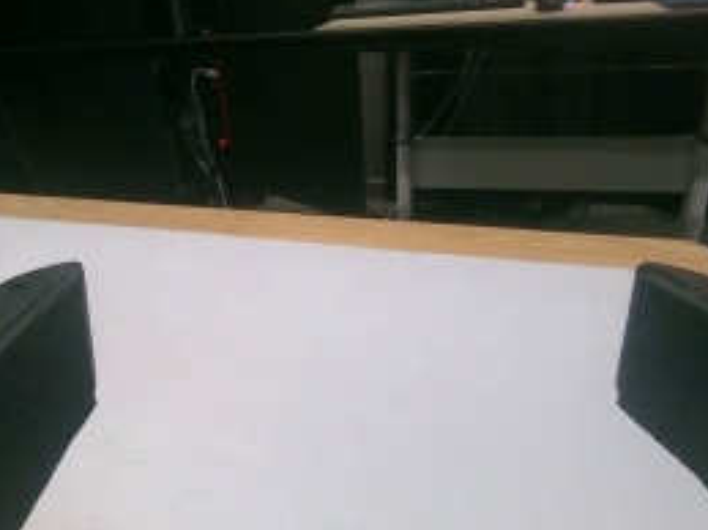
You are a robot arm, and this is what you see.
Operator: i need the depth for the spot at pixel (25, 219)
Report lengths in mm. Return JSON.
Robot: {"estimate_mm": 520}
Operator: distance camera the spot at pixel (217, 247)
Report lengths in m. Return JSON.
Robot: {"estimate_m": 0.449}
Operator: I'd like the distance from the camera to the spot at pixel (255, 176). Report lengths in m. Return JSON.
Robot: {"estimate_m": 2.250}
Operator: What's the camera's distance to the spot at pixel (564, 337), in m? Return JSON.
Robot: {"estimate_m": 0.330}
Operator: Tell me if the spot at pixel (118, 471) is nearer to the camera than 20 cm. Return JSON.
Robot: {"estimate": false}
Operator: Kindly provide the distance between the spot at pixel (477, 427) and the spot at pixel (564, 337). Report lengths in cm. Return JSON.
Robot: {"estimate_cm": 9.0}
